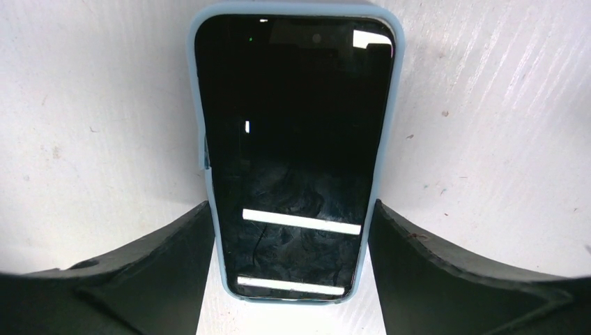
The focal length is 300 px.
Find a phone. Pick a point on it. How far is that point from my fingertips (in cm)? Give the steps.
Where the fingertips would meet: at (293, 206), depth ≈ 14.9 cm
Phone: at (294, 78), depth ≈ 10.6 cm
Forward = object depth − fingertip depth = 10.6 − 14.9 = -4.3 cm
Right of the fingertips ≈ 0.1 cm
Down from the fingertips ≈ -5.0 cm
Distance = √(forward² + right² + down²) = √((-4.3)² + 0.1² + (-5.0)²) = 6.6 cm
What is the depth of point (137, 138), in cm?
13.5
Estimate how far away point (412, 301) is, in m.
0.09
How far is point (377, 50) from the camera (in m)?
0.10
